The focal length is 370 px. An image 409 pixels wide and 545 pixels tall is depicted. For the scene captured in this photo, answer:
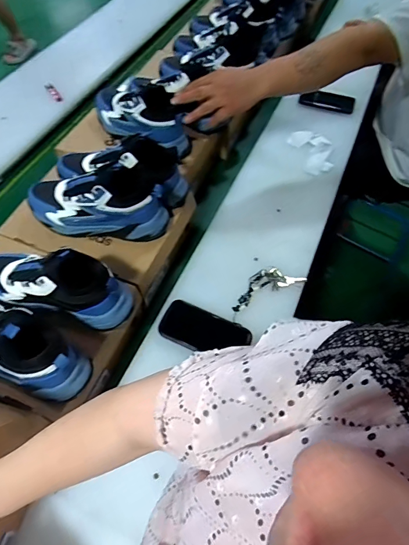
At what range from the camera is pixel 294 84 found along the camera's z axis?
800 millimetres

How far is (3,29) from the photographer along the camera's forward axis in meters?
2.27

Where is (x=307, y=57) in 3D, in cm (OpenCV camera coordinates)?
(20.6, -42.9, 74.3)

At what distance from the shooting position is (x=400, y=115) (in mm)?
1082

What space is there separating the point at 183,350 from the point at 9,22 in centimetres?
259.8

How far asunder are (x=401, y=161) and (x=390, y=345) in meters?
1.15

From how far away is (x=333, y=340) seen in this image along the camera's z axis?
0.670 feet

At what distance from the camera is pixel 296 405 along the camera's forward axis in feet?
0.65

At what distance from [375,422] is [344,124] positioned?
41.18 inches

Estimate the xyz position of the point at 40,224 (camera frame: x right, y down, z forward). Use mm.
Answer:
(-321, -94, 727)

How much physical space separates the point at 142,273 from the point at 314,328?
0.50 m

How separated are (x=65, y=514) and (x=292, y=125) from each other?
1020mm

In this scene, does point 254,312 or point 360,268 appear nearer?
point 254,312

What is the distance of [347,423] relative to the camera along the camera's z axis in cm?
16.8

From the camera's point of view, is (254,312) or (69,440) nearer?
(69,440)

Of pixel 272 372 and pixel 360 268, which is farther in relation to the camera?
pixel 360 268

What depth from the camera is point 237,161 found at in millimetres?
1006

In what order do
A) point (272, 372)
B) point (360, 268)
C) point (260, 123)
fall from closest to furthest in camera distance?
point (272, 372) < point (260, 123) < point (360, 268)

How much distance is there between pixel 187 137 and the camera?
83.4 cm

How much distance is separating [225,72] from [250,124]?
15.19 inches

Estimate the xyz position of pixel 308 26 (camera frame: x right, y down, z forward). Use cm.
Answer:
(38.3, -90.4, 136.6)

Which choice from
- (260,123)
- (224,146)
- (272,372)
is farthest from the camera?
(260,123)

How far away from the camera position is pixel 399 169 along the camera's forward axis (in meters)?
1.16
